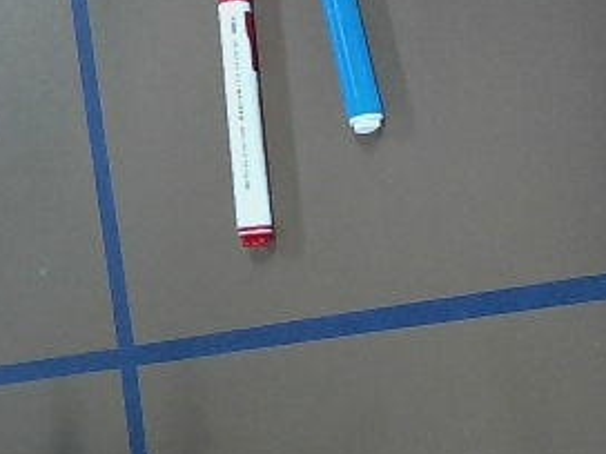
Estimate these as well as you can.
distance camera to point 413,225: 437 mm
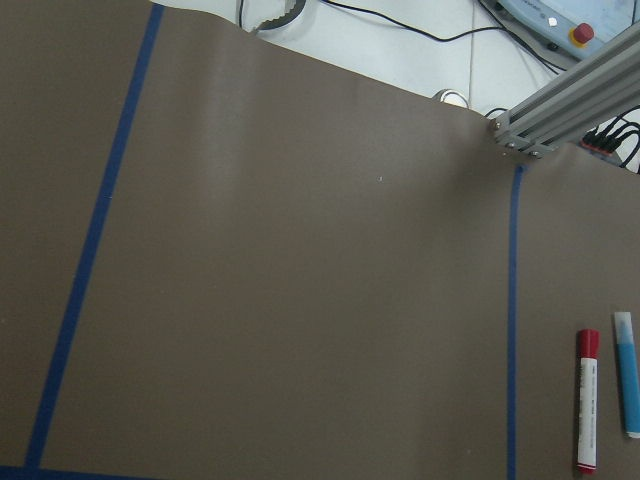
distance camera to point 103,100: 387 mm
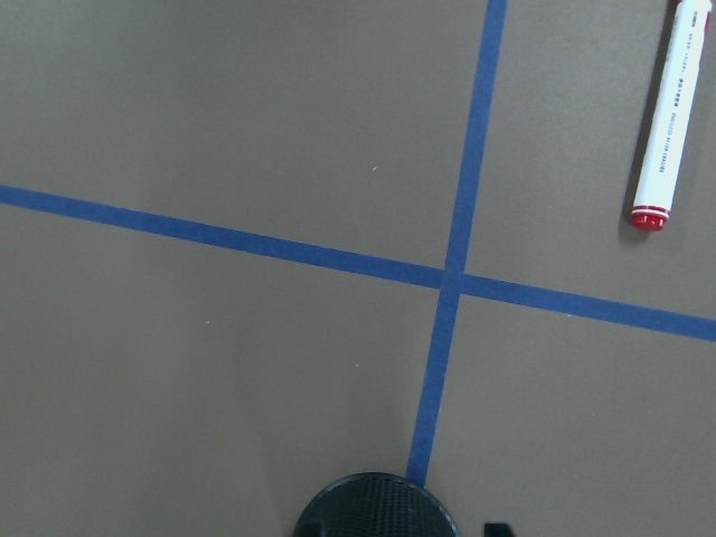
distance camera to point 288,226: 263 mm
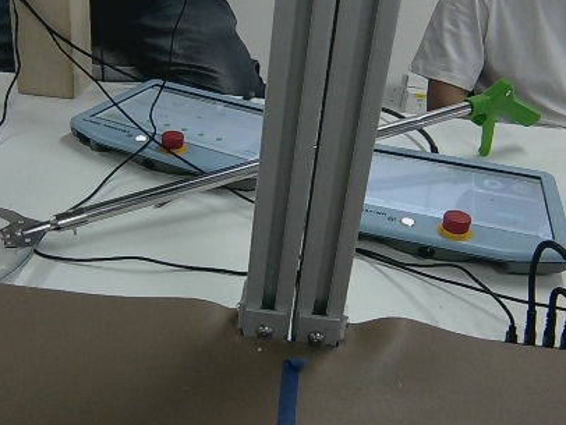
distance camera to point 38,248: 655 mm
